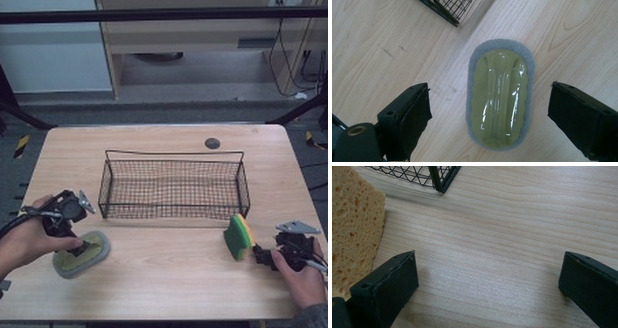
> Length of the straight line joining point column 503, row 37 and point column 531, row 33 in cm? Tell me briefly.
About 3.5 centimeters.
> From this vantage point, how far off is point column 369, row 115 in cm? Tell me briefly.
Depth: 24.5 centimeters.
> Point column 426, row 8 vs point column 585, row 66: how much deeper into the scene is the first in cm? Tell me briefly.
It's 3.1 centimeters farther away.
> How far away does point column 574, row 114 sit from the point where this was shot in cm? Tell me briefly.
I'd estimate 7.8 centimeters.
